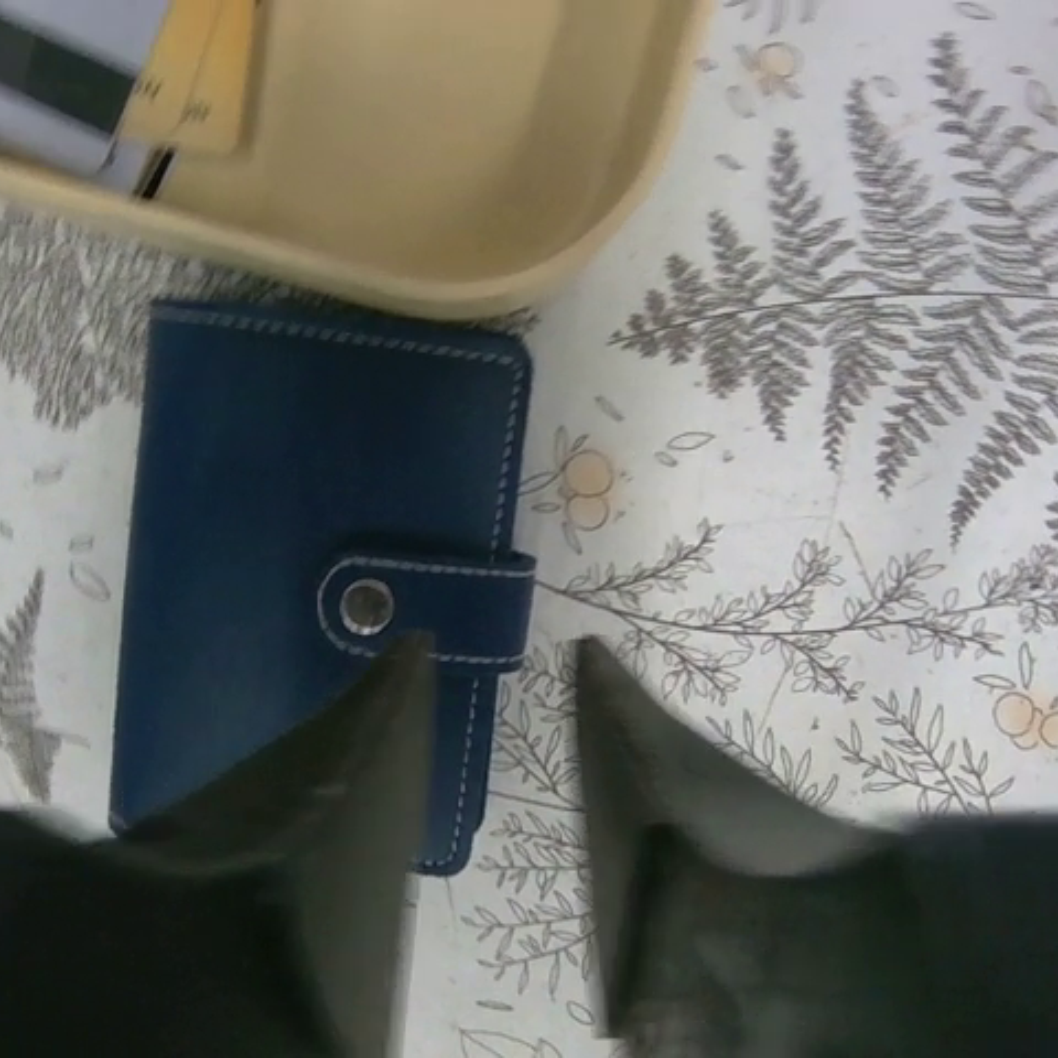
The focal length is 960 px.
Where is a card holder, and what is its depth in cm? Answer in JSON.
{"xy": [287, 508], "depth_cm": 17.8}
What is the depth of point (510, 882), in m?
0.205
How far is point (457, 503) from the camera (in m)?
0.178
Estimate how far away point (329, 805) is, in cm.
8.1
